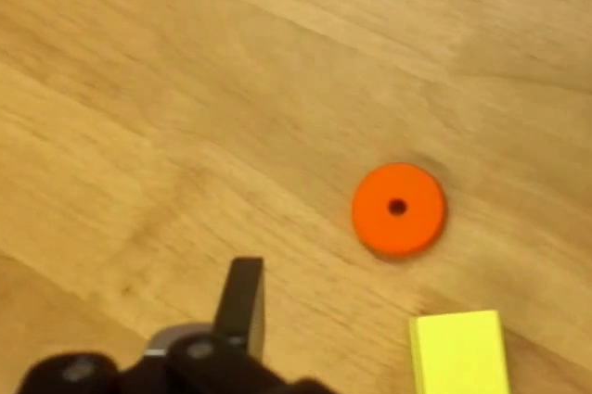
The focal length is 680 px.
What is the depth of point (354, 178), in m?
0.284
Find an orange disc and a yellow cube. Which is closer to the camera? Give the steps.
Orange disc: pixel (399, 202), depth: about 27.2 cm
Yellow cube: pixel (456, 339), depth: about 23.9 cm
Compare the depths: 23.9 < 27.2
Answer: yellow cube
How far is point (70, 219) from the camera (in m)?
0.308
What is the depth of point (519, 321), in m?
0.262
